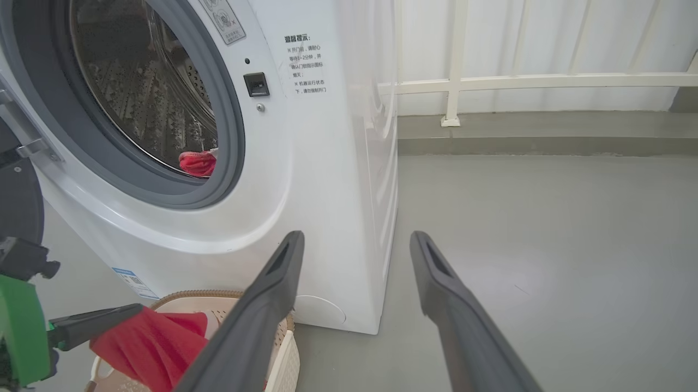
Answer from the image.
What is the distance between the camera and point (477, 287)? Report lengths in inches.

about 21.1 inches

the depth at point (498, 112)? Report lengths in inches.

about 41.1 inches

Distance of point (260, 172) from the lens? Report lengths in inches.

about 12.7 inches

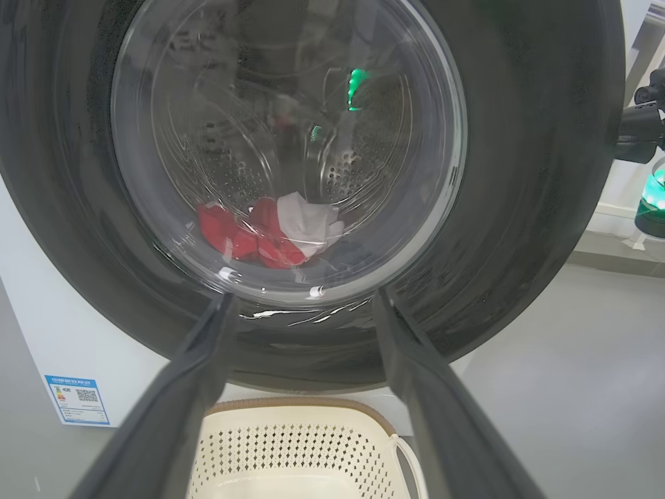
What is the distance between the camera and point (643, 290)? Report lengths in inches.

about 47.6 inches

the depth at point (280, 328)? Report lengths in inches.

about 15.0 inches

Distance of point (589, 466) from the lens? Report lengths in inches.

about 23.6 inches

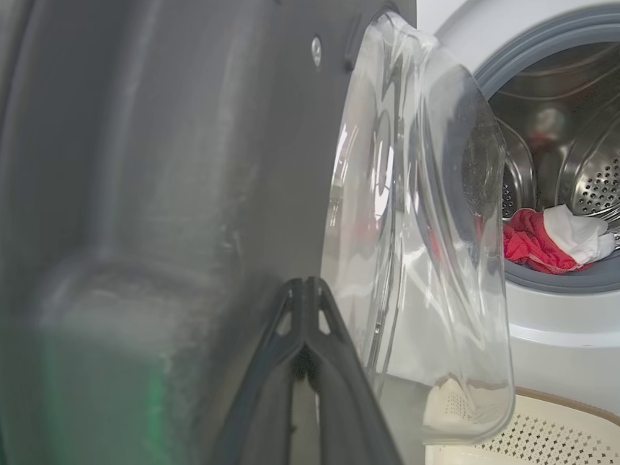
What is the distance between the camera and point (574, 284)? Report lengths in inches.

about 18.0 inches

the depth at point (525, 444)? Report lengths in inches.

about 21.2 inches

Distance of point (530, 272) from the lens? Report lengths in inches.

about 18.8 inches

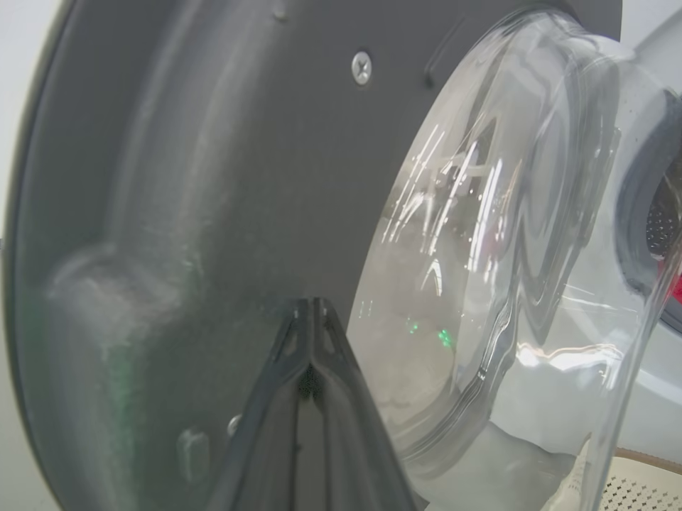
What is the distance between the camera and point (639, 32)? Report lengths in inches.

about 11.8 inches

the depth at point (620, 470)? Report lengths in inches.

about 18.2 inches

Distance of point (616, 477) from the lens? Report lengths in inches.

about 18.5 inches

